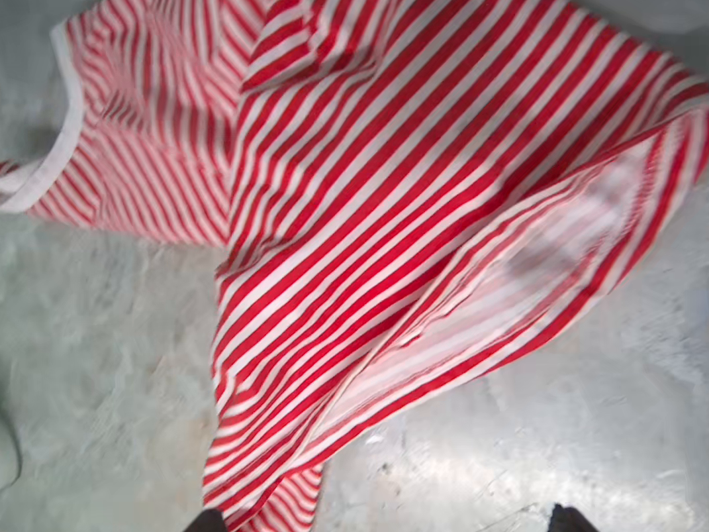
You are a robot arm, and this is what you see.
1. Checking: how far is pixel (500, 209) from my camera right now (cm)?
Around 18.6 centimetres.
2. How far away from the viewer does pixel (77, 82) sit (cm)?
Around 33.0 centimetres.
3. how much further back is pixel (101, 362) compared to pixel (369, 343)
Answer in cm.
Around 15.5 centimetres.
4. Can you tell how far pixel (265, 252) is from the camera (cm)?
Around 21.2 centimetres.
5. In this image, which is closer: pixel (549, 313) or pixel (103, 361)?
Pixel (549, 313).
